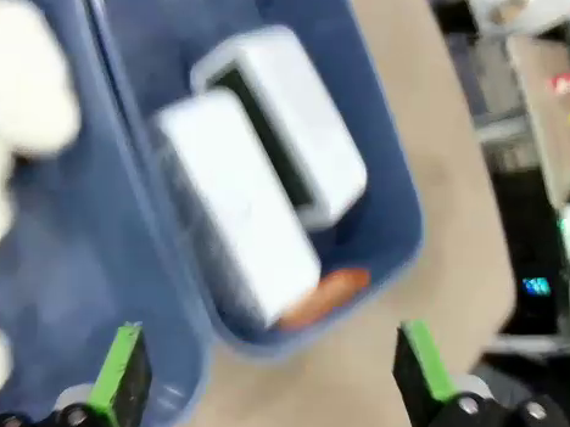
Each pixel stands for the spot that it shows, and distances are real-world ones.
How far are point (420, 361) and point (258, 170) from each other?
0.489 feet

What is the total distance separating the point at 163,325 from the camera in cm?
21.0

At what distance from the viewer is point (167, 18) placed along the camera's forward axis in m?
0.301

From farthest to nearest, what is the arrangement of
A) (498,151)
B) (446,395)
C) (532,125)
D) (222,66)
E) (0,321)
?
(498,151) > (532,125) > (222,66) > (0,321) > (446,395)

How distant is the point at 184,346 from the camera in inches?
7.84

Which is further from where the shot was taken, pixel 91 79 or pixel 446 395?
pixel 91 79

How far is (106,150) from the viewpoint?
0.620ft

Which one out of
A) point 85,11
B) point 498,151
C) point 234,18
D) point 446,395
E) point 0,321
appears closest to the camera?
point 446,395

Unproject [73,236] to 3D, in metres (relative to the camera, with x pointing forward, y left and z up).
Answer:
(0.240, 0.124, -0.014)

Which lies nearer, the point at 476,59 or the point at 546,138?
the point at 546,138

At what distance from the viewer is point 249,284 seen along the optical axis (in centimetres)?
22.5

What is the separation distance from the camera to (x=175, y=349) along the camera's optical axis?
0.205 meters

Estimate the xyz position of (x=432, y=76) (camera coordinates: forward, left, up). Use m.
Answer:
(0.568, -0.205, 0.190)

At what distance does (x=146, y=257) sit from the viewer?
197 millimetres

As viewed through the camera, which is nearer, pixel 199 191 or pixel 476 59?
pixel 199 191

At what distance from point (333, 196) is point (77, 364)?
18.7 cm

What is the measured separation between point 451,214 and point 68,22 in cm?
48.2

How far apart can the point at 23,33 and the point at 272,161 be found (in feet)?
0.535

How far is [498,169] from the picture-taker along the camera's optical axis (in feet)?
7.900

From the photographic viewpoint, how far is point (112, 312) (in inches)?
9.71

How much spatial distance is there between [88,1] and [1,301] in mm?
166

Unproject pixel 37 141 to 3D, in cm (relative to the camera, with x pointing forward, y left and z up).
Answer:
(17.6, 11.2, 3.3)

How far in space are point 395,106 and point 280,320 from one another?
329 millimetres
